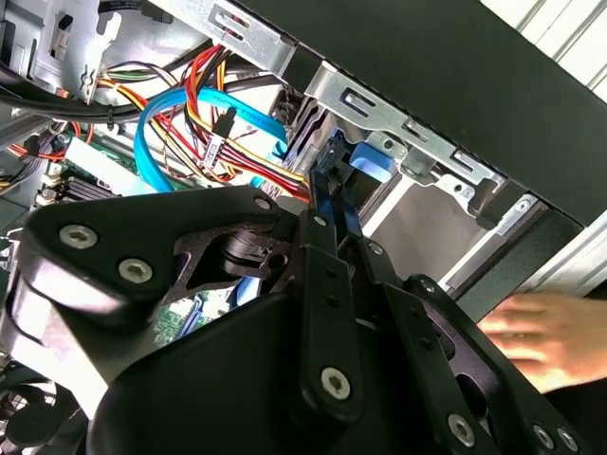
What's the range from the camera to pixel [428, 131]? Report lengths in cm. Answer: 13.2 centimetres or so.
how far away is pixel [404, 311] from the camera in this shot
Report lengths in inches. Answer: 3.7 inches from the camera.
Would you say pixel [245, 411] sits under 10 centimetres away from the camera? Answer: yep
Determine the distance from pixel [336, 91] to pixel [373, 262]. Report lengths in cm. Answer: About 5.8 centimetres.
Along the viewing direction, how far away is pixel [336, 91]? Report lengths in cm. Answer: The camera is 12.4 centimetres from pixel [336, 91].
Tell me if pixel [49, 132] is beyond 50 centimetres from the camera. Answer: nope
